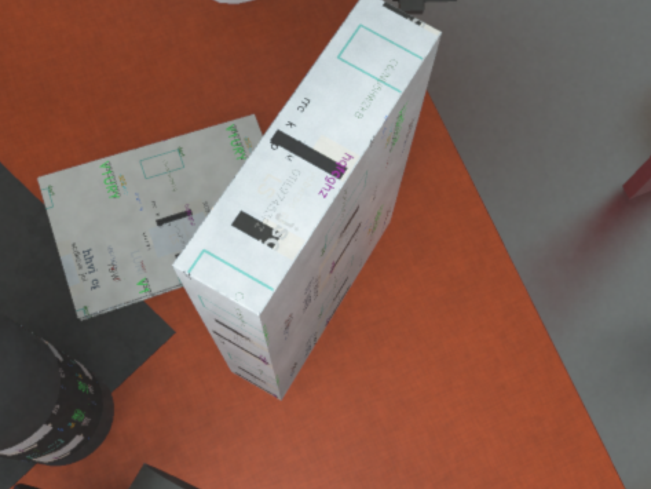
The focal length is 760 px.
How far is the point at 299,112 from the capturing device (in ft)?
1.45

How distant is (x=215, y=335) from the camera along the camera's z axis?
557 millimetres

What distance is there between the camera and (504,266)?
2.466 ft

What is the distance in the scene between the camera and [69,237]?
2.428 feet

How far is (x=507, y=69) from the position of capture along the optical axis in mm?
1847

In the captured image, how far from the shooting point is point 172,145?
0.77m

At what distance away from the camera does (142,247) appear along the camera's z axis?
29.06 inches

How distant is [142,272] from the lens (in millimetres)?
730

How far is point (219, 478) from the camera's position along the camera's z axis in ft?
2.24
